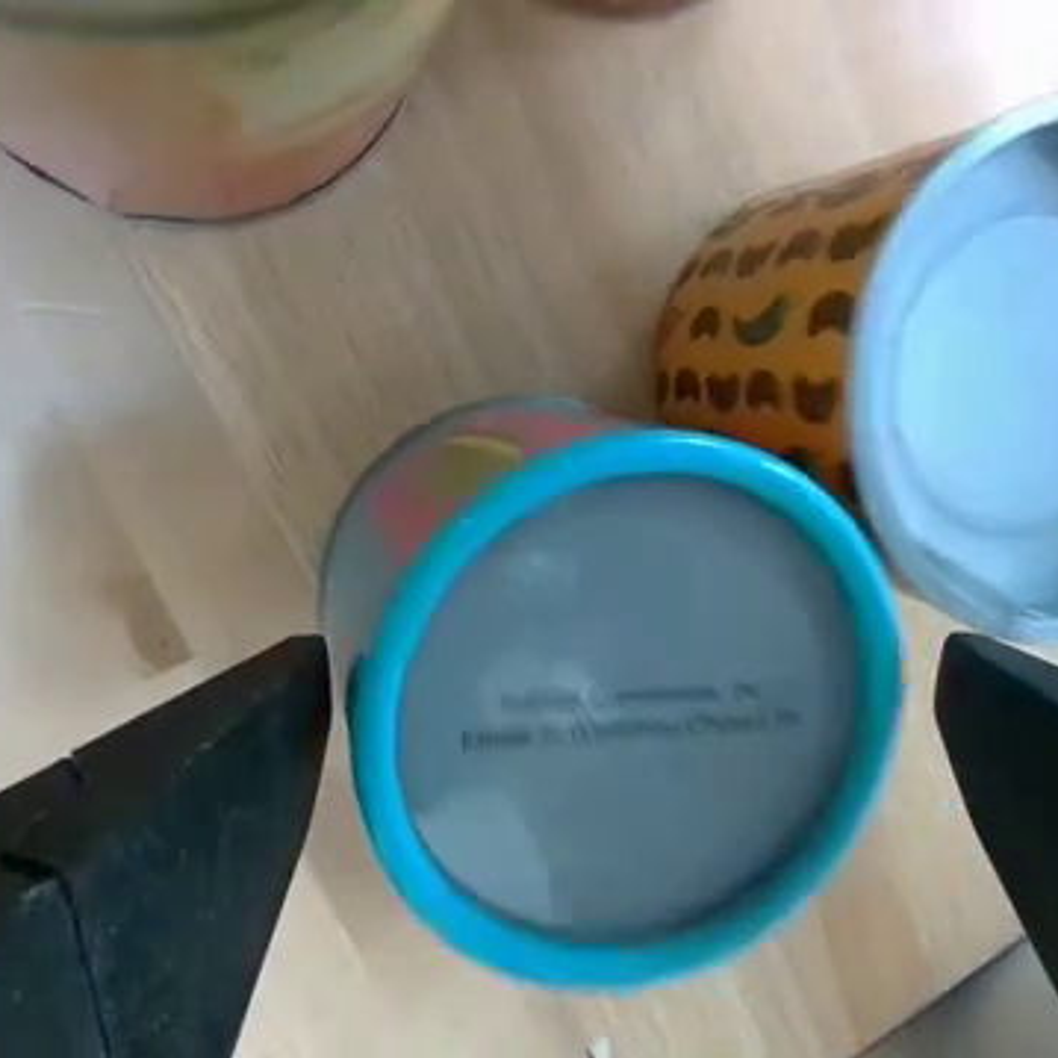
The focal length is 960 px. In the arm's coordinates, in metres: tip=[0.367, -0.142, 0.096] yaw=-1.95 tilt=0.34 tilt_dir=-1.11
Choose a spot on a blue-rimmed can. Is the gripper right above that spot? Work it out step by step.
Blue-rimmed can: at (617, 694)
Going straight down, the gripper lands at: (652, 696)
Offset right in the image ≈ -0.005 m
Offset up in the image ≈ 0.001 m
Image right, in the arm's axes = (cos(yaw), sin(yaw)) = (cos(-1.95), sin(-1.95)) = (-0.370, -0.929)
Image up, in the arm's axes = (-sin(yaw), cos(yaw)) = (0.929, -0.370)
Move = offset right × image right + offset up × image up = -0.005 × (-0.370, -0.929) + 0.001 × (0.929, -0.370) = (0.003, 0.004) m
Goal = tip + move = (0.367, -0.142) + (0.003, 0.004) = (0.370, -0.138) m
Length of the move = √(0.003² + 0.004²) = 0.005 m
Lined up (within 0.02 m)? 0.005 < 0.02, so yes
